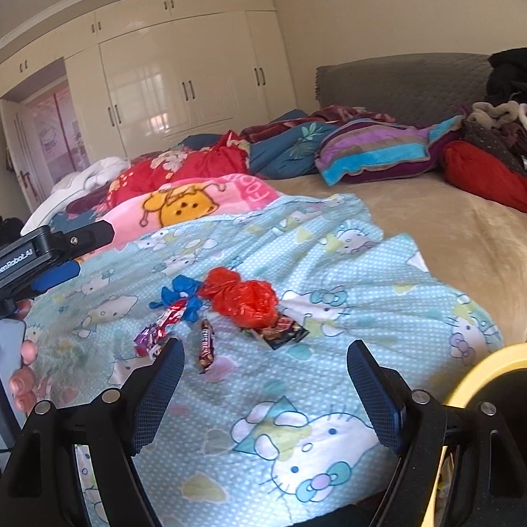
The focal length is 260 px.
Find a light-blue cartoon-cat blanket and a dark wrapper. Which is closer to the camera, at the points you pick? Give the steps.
Light-blue cartoon-cat blanket: at (310, 389), depth ≈ 22.5 cm
Dark wrapper: at (284, 331), depth ≈ 26.5 cm
Compare the depths: 22.5 < 26.5
Closer: light-blue cartoon-cat blanket
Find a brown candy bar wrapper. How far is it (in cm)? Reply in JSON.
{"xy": [206, 343], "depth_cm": 27.2}
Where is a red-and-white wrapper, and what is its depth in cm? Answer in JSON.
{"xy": [172, 316], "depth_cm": 31.8}
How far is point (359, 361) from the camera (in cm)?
10.4
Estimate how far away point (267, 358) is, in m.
0.27
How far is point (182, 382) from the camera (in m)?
0.25
